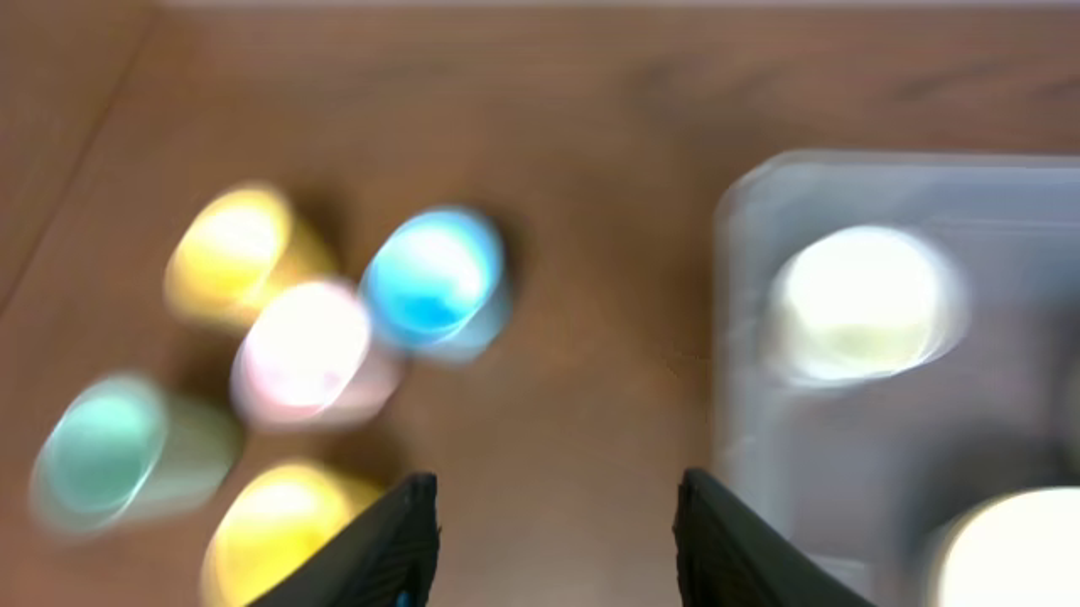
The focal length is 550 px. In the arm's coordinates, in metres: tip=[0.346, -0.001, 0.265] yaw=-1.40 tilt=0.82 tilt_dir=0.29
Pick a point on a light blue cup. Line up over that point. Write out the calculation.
Light blue cup: at (432, 285)
Spot straight below the gripper: (596, 507)
Gap right in the picture: about -0.105 m
Gap up in the picture: about 0.141 m
Picture right, in the arm's axes = (cos(yaw), sin(yaw)) = (cos(-1.40), sin(-1.40)) = (0.170, -0.985)
Picture up, in the arm's axes = (-sin(yaw), cos(yaw)) = (0.985, 0.170)
Move = gap right * picture right + gap up * picture up = -0.105 * (0.170, -0.985) + 0.141 * (0.985, 0.170) = (0.121, 0.127) m
Target = tip + move = (0.346, -0.001) + (0.121, 0.127) = (0.467, 0.126) m
Distance to move = sqrt(0.121^2 + 0.127^2) = 0.175 m
Lined up before moving (within 0.02 m)? 0.175 >= 0.02, so no
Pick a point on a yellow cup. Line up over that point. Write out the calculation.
Yellow cup: at (248, 252)
Spot straight below the gripper: (596, 507)
Gap right in the picture: about -0.239 m
Gap up in the picture: about 0.169 m
Picture right, in the arm's axes = (cos(yaw), sin(yaw)) = (cos(-1.40), sin(-1.40)) = (0.170, -0.985)
Picture up, in the arm's axes = (-sin(yaw), cos(yaw)) = (0.985, 0.170)
Move = gap right * picture right + gap up * picture up = -0.239 * (0.170, -0.985) + 0.169 * (0.985, 0.170) = (0.126, 0.264) m
Target = tip + move = (0.346, -0.001) + (0.126, 0.264) = (0.472, 0.263) m
Distance to move = sqrt(0.126^2 + 0.264^2) = 0.293 m
Lined up before moving (within 0.02 m)? 0.293 >= 0.02, so no
